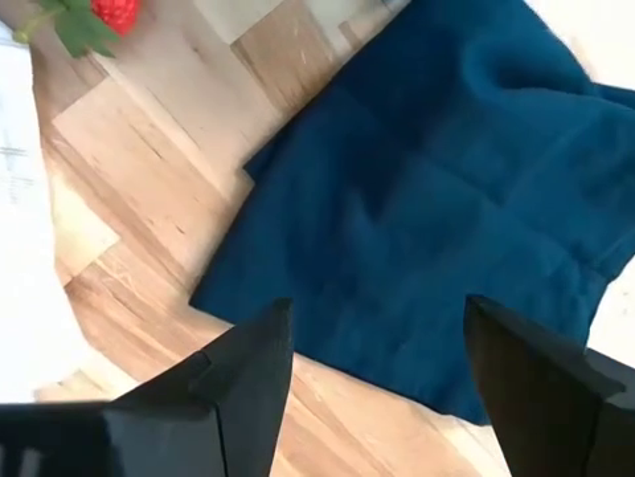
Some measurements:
> Tell me the distance from the camera to point (107, 111). I need it in m.
0.178 m
> So how far is point (330, 376) from point (267, 432)? I need it in m.
0.156 m
> Seen from the camera, which is farther off, point (330, 376) or point (267, 432)?
point (330, 376)
> which is nearer, point (498, 343) or point (74, 361)
point (498, 343)
